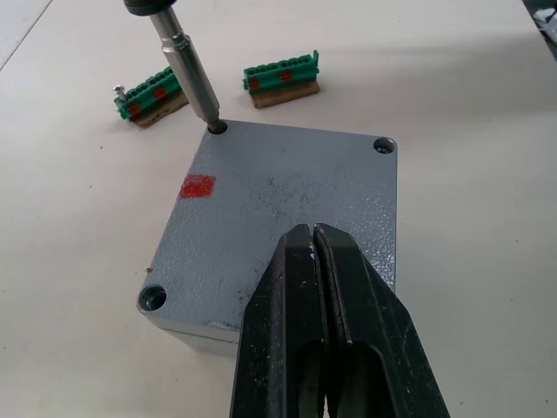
What size is the green circuit strip located at (283, 73) along its longest edge? Round it.
5 centimetres
Determine whether the green circuit strip located at (283, 73) is wider than 3 centimetres. (Y/N)
N
How far is the green circuit strip located at (283, 73) from the small silver screw located at (118, 89)? Round it.
9 centimetres
